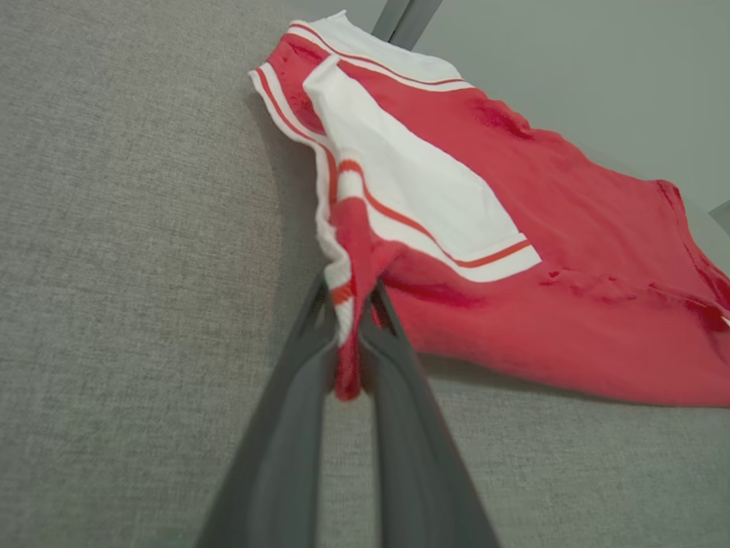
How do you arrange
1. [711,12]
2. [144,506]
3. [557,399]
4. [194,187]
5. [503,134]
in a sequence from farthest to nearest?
[711,12], [503,134], [557,399], [194,187], [144,506]

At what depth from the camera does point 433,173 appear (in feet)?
0.716

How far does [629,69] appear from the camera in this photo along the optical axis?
682mm

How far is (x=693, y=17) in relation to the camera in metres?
0.609

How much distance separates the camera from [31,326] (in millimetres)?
103

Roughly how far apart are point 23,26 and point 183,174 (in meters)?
0.107

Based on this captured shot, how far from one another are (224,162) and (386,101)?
5.43 inches

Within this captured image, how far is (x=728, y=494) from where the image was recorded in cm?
23.1

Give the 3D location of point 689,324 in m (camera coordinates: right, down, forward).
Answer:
(0.244, 0.038, 0.298)

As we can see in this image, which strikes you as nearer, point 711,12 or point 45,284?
point 45,284

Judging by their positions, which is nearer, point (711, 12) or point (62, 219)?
point (62, 219)

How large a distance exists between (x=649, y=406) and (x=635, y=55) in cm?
69.8

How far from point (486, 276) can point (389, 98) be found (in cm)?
14.4

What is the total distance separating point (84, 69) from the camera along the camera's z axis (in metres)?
0.153

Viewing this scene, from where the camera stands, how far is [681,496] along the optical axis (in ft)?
0.681

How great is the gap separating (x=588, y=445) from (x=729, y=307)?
0.979ft

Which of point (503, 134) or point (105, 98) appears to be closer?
point (105, 98)

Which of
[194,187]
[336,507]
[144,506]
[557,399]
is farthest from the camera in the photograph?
[557,399]

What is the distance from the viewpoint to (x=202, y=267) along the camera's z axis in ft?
0.446

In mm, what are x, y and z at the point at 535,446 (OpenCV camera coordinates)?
(74, 75, 173)

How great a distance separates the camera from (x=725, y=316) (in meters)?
0.319

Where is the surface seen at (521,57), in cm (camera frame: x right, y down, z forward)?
(26.8, -37.0, 64.8)

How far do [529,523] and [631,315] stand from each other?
0.556 ft
